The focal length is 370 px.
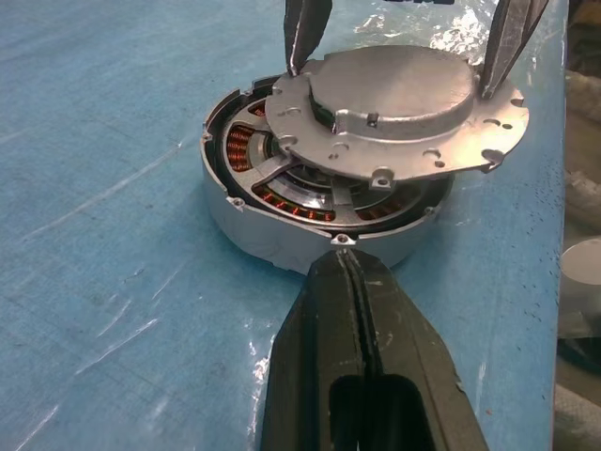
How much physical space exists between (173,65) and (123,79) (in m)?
0.032

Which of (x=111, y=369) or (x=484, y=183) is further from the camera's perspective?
(x=484, y=183)

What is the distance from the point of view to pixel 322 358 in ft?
0.198

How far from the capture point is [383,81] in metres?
0.121

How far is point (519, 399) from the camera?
0.400 feet

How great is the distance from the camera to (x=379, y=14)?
316 mm

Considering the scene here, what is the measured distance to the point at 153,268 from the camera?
13.1 cm

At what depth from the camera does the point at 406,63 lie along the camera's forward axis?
12.7 cm

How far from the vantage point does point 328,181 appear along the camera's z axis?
0.407 feet

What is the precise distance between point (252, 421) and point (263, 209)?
63mm

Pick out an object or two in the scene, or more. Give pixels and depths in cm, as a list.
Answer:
- copper-wound motor housing (246, 201): 12.0 cm

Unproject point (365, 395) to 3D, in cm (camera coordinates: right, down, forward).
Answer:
(1.0, 2.8, 6.1)

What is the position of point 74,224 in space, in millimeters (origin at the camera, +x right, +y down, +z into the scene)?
(-87, -1, 139)

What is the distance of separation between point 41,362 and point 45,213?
0.198ft

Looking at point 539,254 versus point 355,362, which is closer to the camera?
point 355,362

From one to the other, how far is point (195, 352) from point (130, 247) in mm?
48

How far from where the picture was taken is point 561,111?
245 mm

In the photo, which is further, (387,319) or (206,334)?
(206,334)
